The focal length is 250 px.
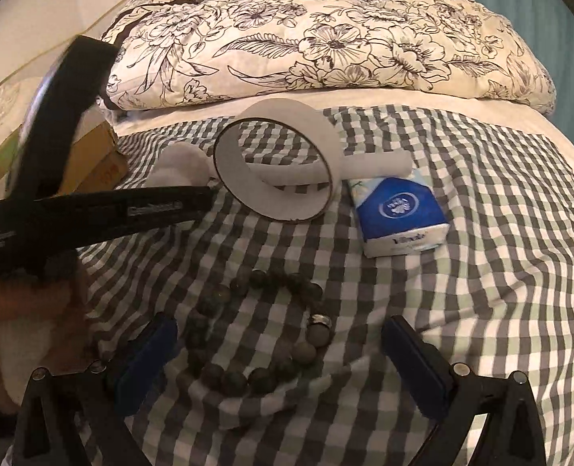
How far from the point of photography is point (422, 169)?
0.575 feet

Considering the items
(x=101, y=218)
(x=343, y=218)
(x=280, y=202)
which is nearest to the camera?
(x=101, y=218)

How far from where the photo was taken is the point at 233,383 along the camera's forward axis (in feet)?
0.325

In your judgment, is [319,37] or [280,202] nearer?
[280,202]

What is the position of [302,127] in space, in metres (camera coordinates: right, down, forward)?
(0.008, -0.054, 0.120)

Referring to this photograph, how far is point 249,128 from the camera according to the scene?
0.280 metres

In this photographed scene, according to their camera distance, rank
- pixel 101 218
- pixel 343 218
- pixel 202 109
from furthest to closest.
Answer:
pixel 202 109, pixel 343 218, pixel 101 218

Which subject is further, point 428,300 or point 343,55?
point 343,55

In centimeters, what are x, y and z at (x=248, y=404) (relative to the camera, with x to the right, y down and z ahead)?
(-1.7, 7.9, 9.4)

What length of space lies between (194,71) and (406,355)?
17.46 inches

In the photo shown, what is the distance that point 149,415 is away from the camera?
0.091m

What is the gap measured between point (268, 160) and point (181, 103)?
0.940 feet

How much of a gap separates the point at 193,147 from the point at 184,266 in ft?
0.308

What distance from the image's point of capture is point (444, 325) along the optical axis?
4.02 inches

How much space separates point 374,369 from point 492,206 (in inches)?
5.87

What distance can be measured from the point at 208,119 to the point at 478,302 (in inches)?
14.66

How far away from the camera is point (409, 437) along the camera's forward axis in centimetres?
7.2

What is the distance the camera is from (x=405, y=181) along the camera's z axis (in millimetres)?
147

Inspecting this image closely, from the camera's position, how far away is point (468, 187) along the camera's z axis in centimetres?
15.2

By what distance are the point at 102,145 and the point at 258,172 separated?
8.15 inches

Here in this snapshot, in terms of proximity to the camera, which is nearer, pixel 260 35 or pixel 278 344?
pixel 278 344

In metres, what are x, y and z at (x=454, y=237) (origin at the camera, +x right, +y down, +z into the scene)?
(0.106, 0.001, 0.132)

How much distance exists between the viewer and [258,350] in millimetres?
116
